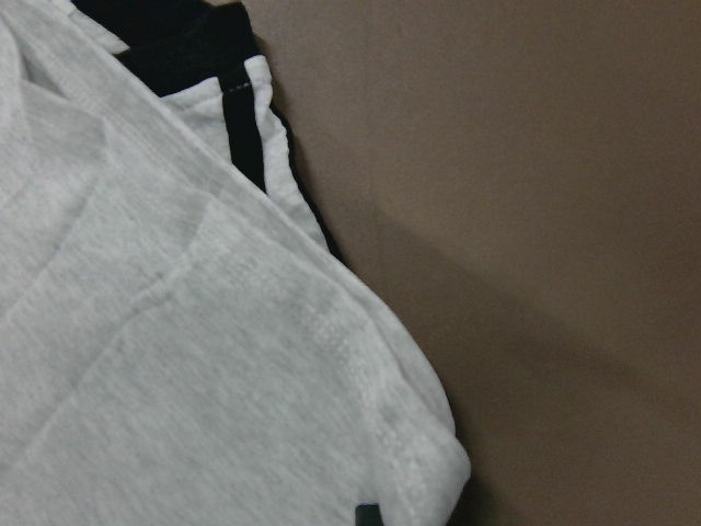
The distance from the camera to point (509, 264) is 15.9 cm.
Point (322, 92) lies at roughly 17.3 cm from the camera.
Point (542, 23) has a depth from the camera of 16.5 cm.
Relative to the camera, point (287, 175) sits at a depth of 16.3 cm.
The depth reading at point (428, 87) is 16.8 cm.
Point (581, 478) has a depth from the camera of 15.0 cm.
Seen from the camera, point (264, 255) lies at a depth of 16.1 cm.
